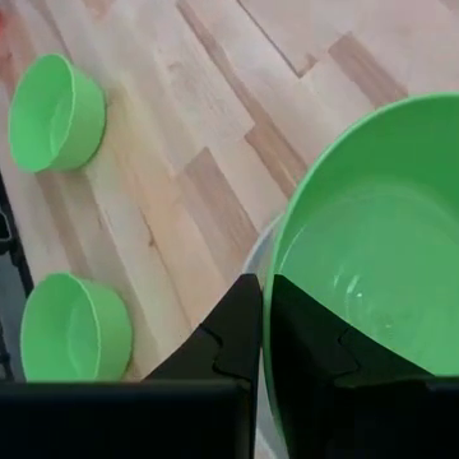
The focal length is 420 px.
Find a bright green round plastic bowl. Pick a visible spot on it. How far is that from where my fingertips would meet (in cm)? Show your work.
Where the fingertips would meet: at (270, 298), depth ≈ 10.9 cm
Bright green round plastic bowl: at (58, 106), depth ≈ 46.0 cm
Forward = object depth - fingertip depth = 46.0 - 10.9 = 35.1 cm
Right of the fingertips ≈ -20.1 cm
Down from the fingertips ≈ -15.3 cm
Distance = sqrt(forward^2 + right^2 + down^2) = sqrt(35.1^2 + (-20.1)^2 + (-15.3)^2) = 43.2 cm
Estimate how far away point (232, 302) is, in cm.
8.7
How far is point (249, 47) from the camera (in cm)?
31.6
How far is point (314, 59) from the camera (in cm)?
28.3
